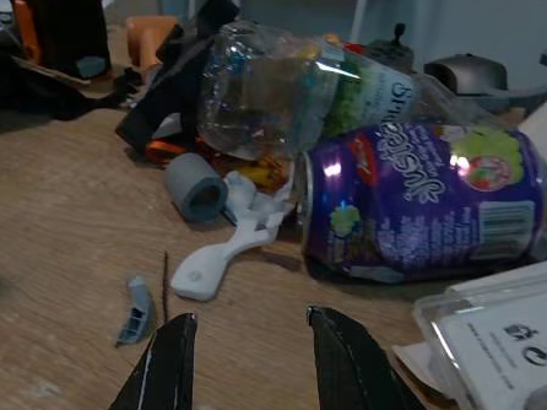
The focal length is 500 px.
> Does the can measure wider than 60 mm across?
yep
